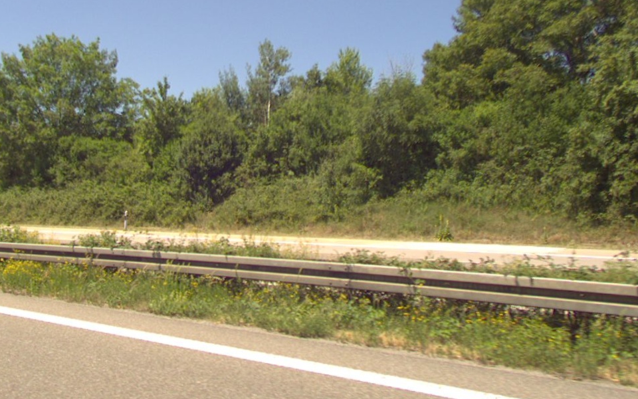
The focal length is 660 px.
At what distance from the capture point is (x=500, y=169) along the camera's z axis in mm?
31336

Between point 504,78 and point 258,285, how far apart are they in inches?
952

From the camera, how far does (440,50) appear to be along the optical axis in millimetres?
40138

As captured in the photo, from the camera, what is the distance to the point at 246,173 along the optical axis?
38.1 meters

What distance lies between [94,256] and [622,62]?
24370mm

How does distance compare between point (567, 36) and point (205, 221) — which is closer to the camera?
point (567, 36)

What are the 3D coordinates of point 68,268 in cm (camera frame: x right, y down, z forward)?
(-420, 115, 1064)

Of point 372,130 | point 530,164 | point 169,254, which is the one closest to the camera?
point 169,254

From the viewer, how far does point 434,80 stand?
127 feet

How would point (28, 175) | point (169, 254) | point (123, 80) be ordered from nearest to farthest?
point (169, 254)
point (28, 175)
point (123, 80)

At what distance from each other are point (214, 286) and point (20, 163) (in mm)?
45369

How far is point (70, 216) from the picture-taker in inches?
1648

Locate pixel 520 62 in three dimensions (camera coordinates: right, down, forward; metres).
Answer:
(10.14, -6.94, 37.22)

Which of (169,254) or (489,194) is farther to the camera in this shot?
(489,194)

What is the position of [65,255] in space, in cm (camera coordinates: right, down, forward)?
(-444, 97, 1111)

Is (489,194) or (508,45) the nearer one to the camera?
(489,194)

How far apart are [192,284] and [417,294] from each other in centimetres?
324

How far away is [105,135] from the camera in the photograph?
53089 mm

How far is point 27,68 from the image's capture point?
49.0m

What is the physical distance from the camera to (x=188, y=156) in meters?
37.9

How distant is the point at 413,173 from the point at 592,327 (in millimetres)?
26375

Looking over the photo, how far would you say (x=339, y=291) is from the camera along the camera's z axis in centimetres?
870

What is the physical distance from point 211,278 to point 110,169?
37.2 meters
